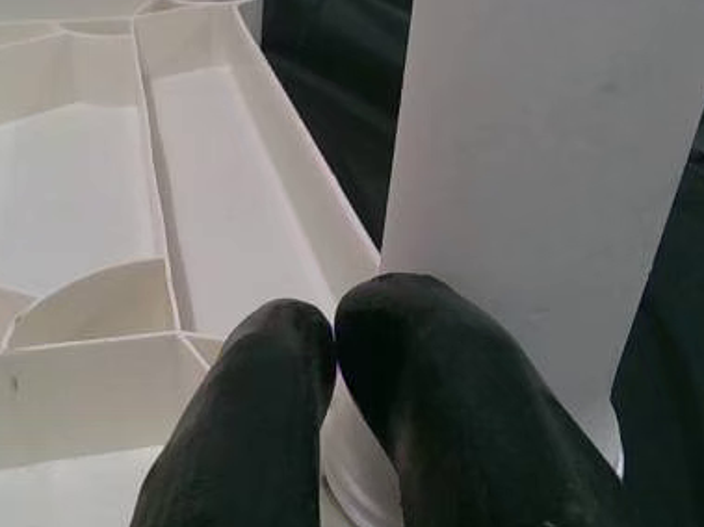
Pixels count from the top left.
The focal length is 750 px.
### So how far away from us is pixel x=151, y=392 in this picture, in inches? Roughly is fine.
5 inches

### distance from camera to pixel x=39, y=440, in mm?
128 millimetres

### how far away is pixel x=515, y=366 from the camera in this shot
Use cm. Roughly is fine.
7 centimetres

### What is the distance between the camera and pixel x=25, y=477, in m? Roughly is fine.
0.13 metres

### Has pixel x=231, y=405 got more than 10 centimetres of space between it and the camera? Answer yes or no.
no

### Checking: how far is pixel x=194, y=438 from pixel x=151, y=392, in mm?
68 millimetres

